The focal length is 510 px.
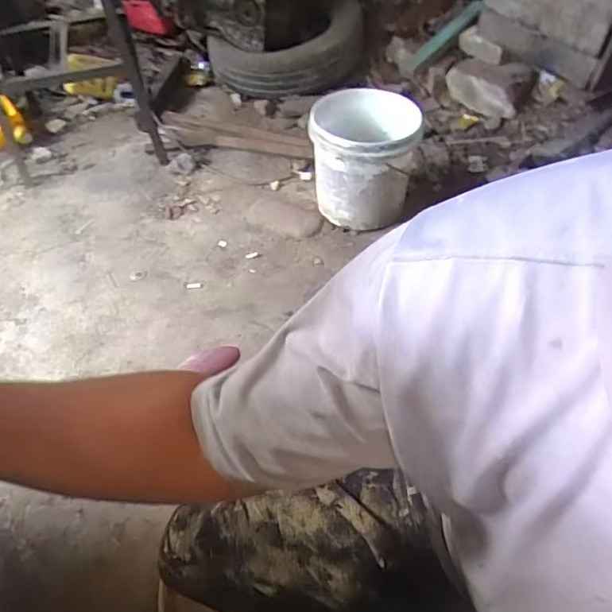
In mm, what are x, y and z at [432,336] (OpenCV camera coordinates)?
(62, 15, 250)

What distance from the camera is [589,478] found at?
0.749 feet

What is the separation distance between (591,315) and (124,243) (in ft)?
3.994

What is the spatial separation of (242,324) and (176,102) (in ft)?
3.257

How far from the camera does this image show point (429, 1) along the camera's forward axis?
178.9 cm

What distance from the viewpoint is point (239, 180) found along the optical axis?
1431mm

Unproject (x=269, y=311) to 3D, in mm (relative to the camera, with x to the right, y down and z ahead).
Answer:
(-80, 13, 1136)

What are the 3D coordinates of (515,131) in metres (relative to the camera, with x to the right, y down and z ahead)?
(0.599, -0.499, 1.467)

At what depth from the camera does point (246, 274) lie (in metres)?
1.201

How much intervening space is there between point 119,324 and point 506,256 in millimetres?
1027

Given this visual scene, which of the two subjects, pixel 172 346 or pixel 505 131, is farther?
pixel 505 131

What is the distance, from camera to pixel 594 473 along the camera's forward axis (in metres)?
0.226

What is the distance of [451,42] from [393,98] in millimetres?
524

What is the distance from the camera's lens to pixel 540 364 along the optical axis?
22.8cm

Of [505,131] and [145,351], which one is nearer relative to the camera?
[145,351]

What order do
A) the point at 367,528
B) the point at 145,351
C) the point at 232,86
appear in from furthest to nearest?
the point at 232,86 > the point at 145,351 > the point at 367,528

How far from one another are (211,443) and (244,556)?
0.884ft

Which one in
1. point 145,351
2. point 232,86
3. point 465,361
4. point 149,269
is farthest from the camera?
point 232,86

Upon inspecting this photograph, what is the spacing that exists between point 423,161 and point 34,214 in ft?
3.452

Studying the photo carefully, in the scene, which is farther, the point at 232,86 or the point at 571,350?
the point at 232,86

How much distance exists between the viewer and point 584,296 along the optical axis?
22.0 centimetres

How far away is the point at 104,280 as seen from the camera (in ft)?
3.980

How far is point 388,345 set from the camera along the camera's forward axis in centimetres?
26.7
